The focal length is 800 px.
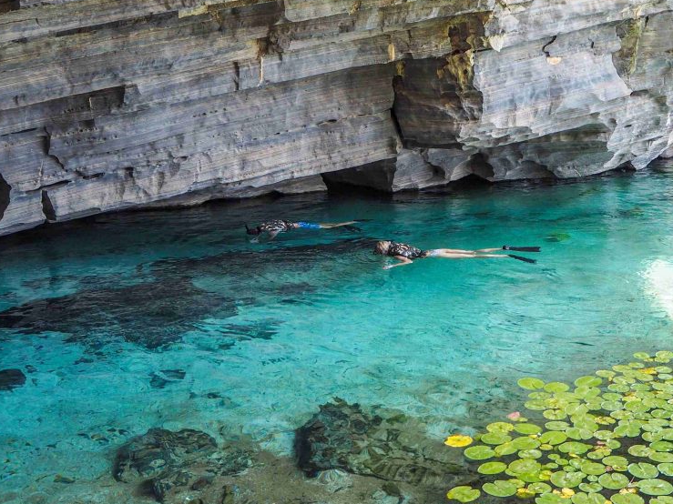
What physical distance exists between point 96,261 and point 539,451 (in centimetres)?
672

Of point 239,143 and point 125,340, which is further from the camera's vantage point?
point 239,143

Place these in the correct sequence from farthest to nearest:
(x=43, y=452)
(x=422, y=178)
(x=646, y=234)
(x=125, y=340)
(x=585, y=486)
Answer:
(x=422, y=178) > (x=646, y=234) > (x=125, y=340) > (x=43, y=452) > (x=585, y=486)

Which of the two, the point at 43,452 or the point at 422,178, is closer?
the point at 43,452

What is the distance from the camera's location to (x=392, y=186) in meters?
13.3

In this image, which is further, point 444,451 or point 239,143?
point 239,143

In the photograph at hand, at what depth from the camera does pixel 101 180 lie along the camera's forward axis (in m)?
10.7

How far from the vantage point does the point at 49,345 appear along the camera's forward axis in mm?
7571

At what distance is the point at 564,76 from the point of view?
444 inches

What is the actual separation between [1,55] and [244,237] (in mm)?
4135

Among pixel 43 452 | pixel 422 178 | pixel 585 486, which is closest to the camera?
pixel 585 486

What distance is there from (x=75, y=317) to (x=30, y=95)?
7.80ft

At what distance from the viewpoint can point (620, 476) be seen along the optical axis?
478 cm

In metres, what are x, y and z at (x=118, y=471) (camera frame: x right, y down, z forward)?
(-1.42, 1.44, 5.27)

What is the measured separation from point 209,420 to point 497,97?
6.84 metres

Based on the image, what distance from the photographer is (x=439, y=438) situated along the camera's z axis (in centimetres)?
546

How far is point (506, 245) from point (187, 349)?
4.71 metres

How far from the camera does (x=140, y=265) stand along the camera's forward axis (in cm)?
991

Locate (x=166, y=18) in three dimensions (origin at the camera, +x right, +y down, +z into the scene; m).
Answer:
(-1.74, -2.39, 8.17)

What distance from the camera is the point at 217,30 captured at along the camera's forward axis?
889 cm

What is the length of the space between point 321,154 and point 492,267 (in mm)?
3737

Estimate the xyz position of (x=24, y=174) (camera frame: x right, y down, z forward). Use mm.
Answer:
(-3857, -962, 9876)

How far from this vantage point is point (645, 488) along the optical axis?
4657mm
